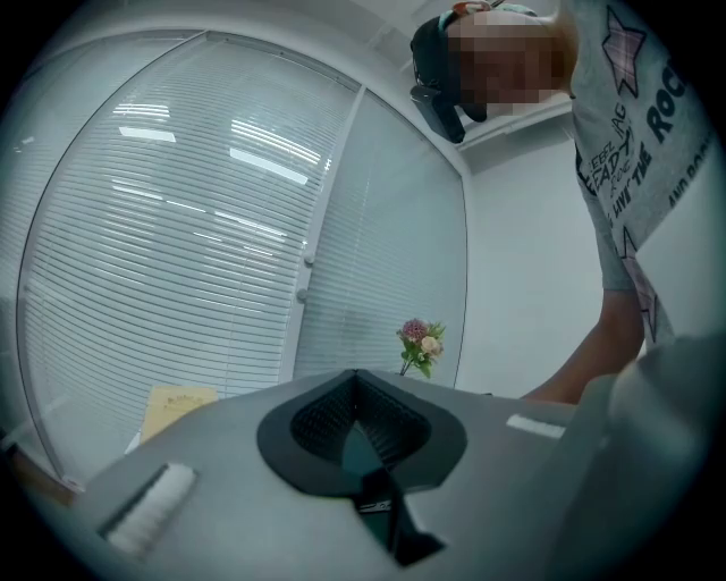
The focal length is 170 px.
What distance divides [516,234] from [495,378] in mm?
1117

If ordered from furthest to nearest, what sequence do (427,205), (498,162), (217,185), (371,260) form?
(498,162) > (427,205) > (371,260) > (217,185)

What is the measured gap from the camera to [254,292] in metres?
0.428

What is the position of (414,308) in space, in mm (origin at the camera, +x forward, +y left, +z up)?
(782, -244, -92)

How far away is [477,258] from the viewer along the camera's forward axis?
1243 millimetres

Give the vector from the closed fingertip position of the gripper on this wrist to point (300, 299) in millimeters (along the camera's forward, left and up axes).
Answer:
(372, 191, 23)

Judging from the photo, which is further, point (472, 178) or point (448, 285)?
point (472, 178)

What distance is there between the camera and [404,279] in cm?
75.2

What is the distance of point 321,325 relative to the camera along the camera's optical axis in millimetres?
532

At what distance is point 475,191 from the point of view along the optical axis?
142.6cm

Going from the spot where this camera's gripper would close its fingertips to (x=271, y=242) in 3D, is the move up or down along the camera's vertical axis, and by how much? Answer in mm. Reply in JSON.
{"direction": "up", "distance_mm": 189}

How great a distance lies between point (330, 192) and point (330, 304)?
394mm

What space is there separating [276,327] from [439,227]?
997mm

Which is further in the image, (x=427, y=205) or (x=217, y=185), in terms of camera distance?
(x=427, y=205)

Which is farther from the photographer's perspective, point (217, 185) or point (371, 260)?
point (371, 260)

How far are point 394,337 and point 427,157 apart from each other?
1.198m

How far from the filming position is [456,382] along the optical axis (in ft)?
3.296

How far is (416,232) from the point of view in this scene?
824mm

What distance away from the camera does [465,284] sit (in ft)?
3.637

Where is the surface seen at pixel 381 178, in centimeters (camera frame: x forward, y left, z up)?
(71.3, -8.8, 51.1)

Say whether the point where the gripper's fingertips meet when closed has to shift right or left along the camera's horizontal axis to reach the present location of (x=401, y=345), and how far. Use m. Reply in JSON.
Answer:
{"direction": "right", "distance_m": 0.160}

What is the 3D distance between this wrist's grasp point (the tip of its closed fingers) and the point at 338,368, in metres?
0.503

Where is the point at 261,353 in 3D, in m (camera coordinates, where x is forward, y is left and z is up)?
(0.429, 0.288, -0.185)

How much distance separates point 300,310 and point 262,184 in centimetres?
40.8

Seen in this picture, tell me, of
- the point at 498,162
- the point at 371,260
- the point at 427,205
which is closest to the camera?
the point at 371,260

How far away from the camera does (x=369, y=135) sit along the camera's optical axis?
2.276 feet

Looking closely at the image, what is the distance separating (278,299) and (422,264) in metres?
0.674
